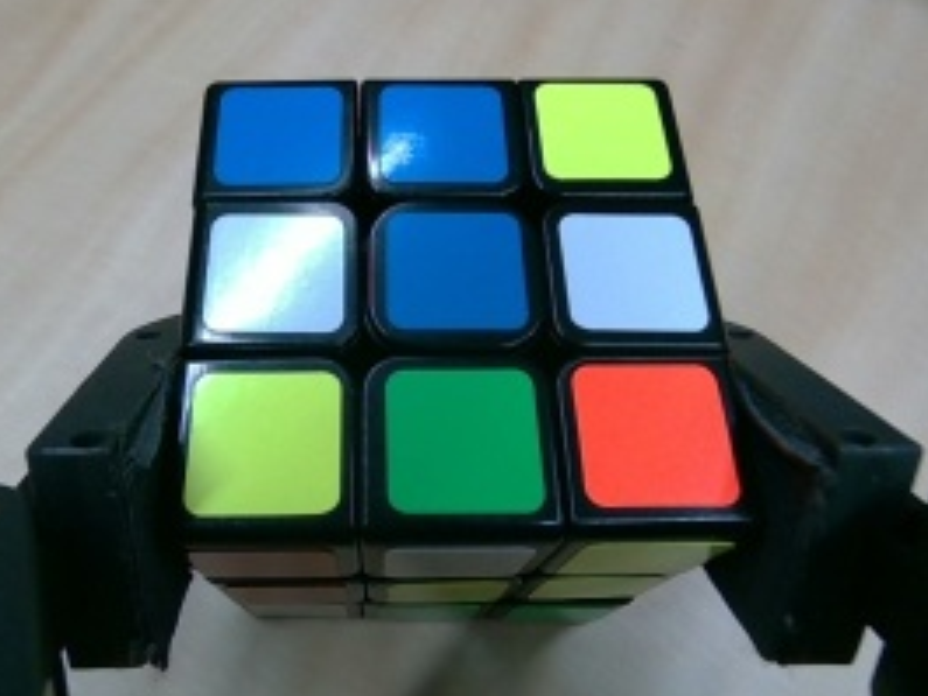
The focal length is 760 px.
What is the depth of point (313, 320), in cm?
8.6
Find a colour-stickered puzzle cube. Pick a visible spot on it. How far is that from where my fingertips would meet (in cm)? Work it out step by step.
Where the fingertips would meet: pixel (449, 402), depth: about 11.2 cm
Colour-stickered puzzle cube: pixel (456, 442), depth: about 8.0 cm
Ahead = object depth - fingertip depth = 8.0 - 11.2 = -3.2 cm
Right of the fingertips: about -0.2 cm
Down from the fingertips: about 0.4 cm
Straight-line distance = sqrt(ahead^2 + right^2 + down^2) = sqrt((-3.2)^2 + (-0.2)^2 + 0.4^2) = 3.2 cm
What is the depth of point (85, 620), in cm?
7.7
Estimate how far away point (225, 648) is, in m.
0.139
